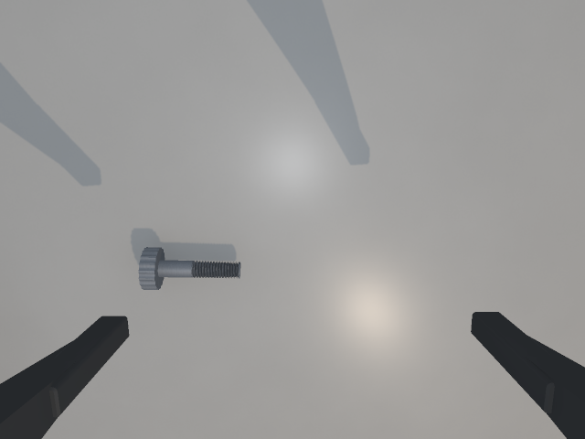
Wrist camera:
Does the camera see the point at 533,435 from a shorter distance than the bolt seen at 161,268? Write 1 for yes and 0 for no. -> 0
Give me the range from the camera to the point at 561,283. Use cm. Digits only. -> 20.4
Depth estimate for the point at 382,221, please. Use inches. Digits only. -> 7.4
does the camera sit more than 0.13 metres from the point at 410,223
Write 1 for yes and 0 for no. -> 1
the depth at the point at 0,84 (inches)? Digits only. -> 6.4
